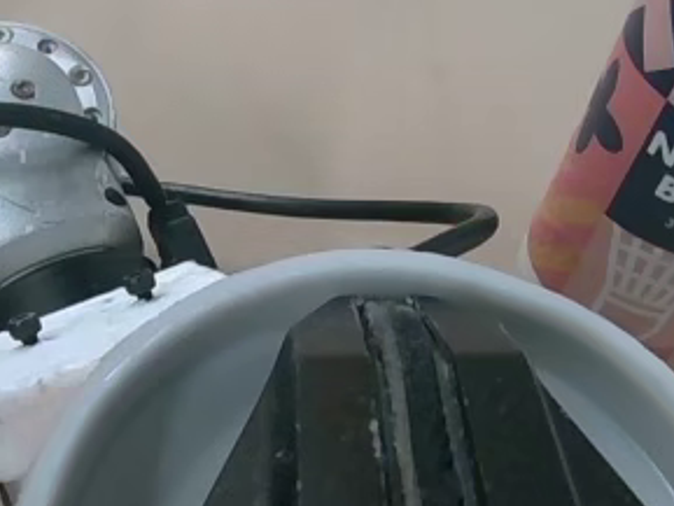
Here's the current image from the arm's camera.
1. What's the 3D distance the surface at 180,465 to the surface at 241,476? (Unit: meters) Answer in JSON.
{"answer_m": 0.020}
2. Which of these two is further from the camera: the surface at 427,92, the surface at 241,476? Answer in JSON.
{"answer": "surface at 427,92"}
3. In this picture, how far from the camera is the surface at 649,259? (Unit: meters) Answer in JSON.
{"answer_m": 0.259}
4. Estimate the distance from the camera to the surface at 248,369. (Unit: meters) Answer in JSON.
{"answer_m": 0.096}
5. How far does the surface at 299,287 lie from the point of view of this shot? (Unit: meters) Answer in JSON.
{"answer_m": 0.093}
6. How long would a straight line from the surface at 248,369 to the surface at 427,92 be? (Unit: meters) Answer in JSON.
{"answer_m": 0.279}
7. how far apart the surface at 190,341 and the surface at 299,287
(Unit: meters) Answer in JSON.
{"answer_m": 0.012}
